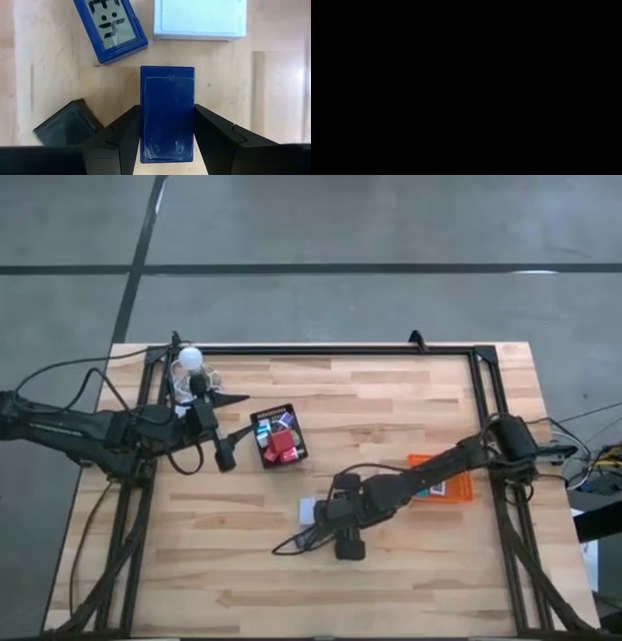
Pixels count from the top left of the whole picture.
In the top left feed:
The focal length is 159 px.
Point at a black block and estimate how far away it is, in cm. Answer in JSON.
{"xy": [68, 124], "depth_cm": 10.3}
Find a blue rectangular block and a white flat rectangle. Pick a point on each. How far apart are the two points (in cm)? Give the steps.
Blue rectangular block: at (167, 114), depth ≈ 9.9 cm
White flat rectangle: at (199, 19), depth ≈ 10.4 cm
Gap across the image ≈ 6.5 cm
Depth gap = 10.4 - 9.9 = 0.5 cm
Distance = √(gap across the image² + depth gap²) = √(6.5² + 0.5²) = 6.5 cm
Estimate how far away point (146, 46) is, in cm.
11.0
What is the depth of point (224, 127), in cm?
7.2
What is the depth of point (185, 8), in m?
0.103
